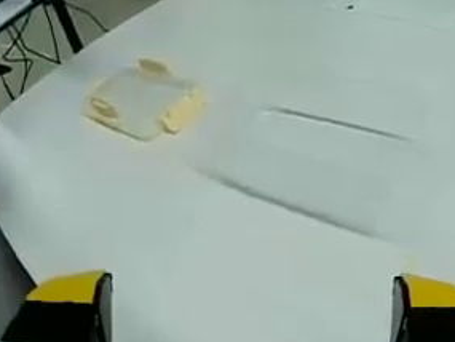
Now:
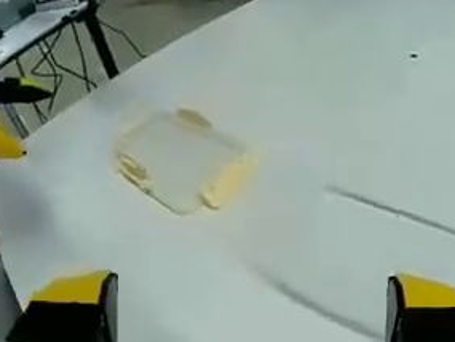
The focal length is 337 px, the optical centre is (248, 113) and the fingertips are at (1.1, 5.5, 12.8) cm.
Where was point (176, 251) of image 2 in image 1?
[141, 169]
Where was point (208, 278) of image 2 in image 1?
[169, 185]
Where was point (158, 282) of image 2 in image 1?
[126, 194]
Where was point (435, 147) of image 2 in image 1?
[374, 75]
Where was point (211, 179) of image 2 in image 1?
[170, 111]
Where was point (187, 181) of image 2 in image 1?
[149, 114]
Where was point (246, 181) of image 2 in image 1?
[201, 110]
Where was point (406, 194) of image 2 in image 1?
[347, 110]
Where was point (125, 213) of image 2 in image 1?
[95, 147]
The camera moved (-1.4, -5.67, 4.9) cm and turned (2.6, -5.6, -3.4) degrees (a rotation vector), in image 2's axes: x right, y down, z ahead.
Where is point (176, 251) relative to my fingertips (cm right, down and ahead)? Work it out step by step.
Same point in image 1: (141, 169)
Lens distortion: too large to triangulate
Depth by eye ≈ 27.6 cm
Right of the camera ≈ -6.4 cm
Down from the camera ≈ 12.2 cm
From the fingertips = (right, down, depth) − fingertips = (-6.4, 12.2, 27.6) − (1.1, 5.5, 12.8) = (-7.5, 6.7, 14.8) cm
If I closed now, would that point be between the fingertips? no
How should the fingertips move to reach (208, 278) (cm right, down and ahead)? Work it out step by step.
Same point in image 1: (169, 185)
Lens distortion: too large to triangulate
Depth by eye ≈ 24.7 cm
Right of the camera ≈ -3.2 cm
Down from the camera ≈ 13.3 cm
From the fingertips = (right, down, depth) − fingertips = (-3.2, 13.3, 24.7) − (1.1, 5.5, 12.8) = (-4.3, 7.8, 11.9) cm
If I closed now, would that point be between the fingertips? no
